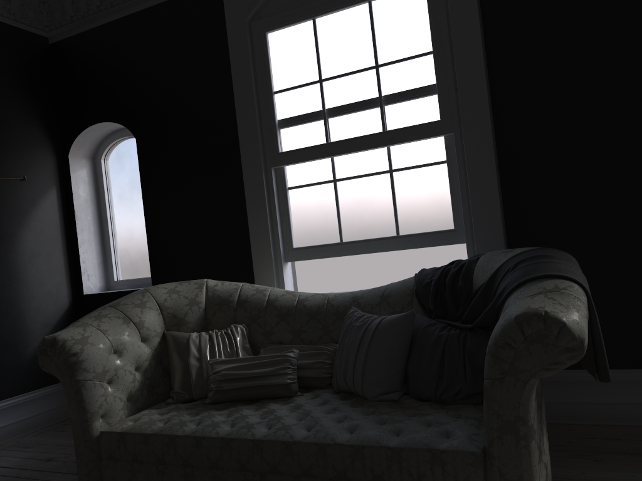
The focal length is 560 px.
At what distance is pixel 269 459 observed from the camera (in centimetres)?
246

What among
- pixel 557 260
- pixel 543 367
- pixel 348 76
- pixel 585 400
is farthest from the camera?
pixel 348 76

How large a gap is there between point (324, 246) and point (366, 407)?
1.60 metres

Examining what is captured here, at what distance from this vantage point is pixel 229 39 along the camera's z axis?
424 centimetres

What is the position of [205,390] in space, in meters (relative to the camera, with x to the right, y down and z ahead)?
(-0.67, 0.81, 3.22)

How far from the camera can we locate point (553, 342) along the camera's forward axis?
193 cm

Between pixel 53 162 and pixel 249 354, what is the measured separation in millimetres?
3030

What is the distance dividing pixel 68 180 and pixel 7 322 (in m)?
1.42

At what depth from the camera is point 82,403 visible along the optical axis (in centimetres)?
295

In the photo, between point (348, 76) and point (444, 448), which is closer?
point (444, 448)

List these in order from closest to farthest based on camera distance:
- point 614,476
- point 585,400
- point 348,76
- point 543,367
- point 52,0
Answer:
point 543,367 → point 614,476 → point 585,400 → point 348,76 → point 52,0

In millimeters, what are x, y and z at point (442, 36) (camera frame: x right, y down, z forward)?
(784, -1395, 3594)

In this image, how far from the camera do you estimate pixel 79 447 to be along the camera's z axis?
296 cm

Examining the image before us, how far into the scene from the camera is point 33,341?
4.78 m

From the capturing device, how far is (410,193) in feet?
12.5

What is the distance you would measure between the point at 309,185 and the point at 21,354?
2833mm

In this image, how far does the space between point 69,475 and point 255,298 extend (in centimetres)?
161

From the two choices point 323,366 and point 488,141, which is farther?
point 488,141

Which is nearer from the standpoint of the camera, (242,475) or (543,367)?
(543,367)

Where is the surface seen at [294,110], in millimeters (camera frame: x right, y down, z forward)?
(-196, -1040, 4092)

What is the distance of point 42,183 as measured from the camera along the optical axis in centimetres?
502

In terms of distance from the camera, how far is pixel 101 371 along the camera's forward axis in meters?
3.06

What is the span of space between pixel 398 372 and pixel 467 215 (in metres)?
1.27
